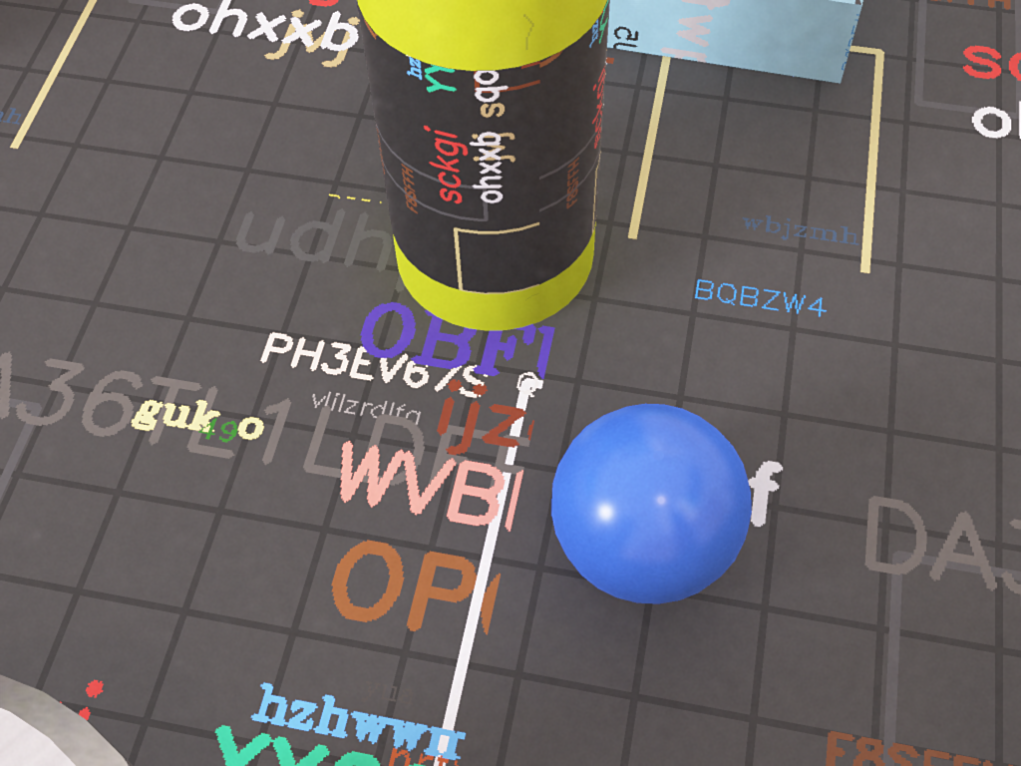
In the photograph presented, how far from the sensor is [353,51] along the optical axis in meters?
0.352

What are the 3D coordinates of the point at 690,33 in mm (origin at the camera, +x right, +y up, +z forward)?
(48, 93, 339)

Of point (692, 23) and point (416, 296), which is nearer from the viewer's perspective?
point (416, 296)

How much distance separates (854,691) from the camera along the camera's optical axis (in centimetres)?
25.5

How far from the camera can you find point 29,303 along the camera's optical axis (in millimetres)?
309

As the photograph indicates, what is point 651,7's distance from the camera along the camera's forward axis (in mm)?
335

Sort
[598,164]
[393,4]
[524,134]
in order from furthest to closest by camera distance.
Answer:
[598,164]
[524,134]
[393,4]

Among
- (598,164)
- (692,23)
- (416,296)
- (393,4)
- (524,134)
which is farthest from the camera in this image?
(692,23)

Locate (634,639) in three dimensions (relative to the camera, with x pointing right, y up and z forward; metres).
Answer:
(0.025, -0.053, 0.262)

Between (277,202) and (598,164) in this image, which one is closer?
(598,164)

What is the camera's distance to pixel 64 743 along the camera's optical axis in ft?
0.466

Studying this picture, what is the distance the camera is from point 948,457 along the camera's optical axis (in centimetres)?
28.2

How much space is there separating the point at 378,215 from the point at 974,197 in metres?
0.151

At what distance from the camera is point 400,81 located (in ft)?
0.791

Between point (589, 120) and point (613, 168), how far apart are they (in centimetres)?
7.1

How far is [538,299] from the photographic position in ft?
0.970

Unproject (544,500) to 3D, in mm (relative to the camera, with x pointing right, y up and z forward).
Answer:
(8, -26, 279)

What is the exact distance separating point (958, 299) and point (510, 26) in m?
0.142

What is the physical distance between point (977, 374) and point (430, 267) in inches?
5.05

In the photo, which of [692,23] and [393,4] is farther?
[692,23]

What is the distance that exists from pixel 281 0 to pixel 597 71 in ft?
0.487

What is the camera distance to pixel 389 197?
285 mm

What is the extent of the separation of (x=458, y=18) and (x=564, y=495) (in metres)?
0.091
